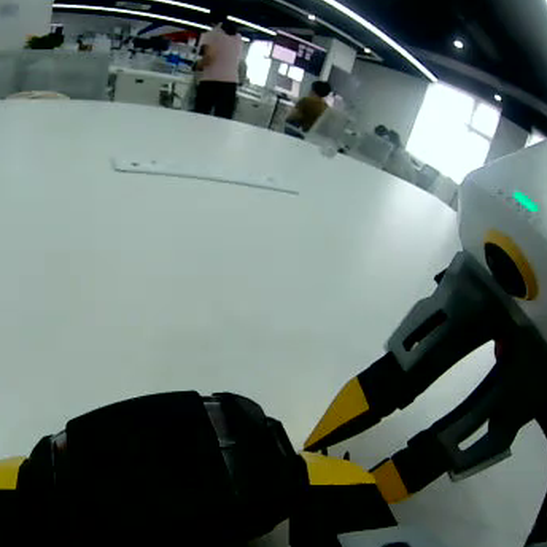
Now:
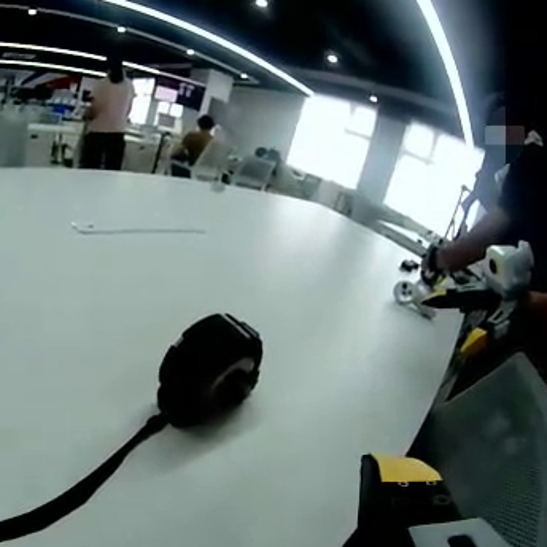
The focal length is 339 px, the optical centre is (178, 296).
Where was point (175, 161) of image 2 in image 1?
[289, 125]
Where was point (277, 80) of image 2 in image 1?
[399, 58]
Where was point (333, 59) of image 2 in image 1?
[458, 45]
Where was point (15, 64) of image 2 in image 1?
[128, 13]
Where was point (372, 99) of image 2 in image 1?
[497, 98]
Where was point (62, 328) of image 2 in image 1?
out of view
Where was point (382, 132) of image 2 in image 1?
[503, 136]
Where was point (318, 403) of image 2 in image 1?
hidden
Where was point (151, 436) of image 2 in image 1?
out of view
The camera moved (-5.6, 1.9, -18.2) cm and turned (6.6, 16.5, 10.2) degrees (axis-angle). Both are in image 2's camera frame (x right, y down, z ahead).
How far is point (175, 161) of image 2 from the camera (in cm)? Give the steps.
In image 1: (289, 125)
Lens distortion: too large to triangulate
Estimated depth ≈ 306.8 cm
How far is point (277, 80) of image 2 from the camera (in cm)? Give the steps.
In image 1: (399, 58)
Lens distortion: too large to triangulate
Estimated depth ≈ 507.2 cm
